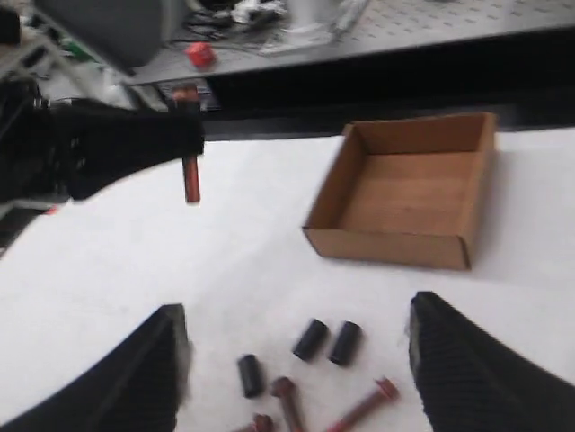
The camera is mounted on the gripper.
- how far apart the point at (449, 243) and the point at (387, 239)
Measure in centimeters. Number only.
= 4.2
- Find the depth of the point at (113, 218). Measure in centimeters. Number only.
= 50.1
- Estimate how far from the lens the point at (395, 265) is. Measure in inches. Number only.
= 13.5
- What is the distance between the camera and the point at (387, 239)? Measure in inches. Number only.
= 12.7
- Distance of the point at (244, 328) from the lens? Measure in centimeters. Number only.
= 35.7
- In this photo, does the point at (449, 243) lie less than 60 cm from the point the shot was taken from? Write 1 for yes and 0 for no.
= 1
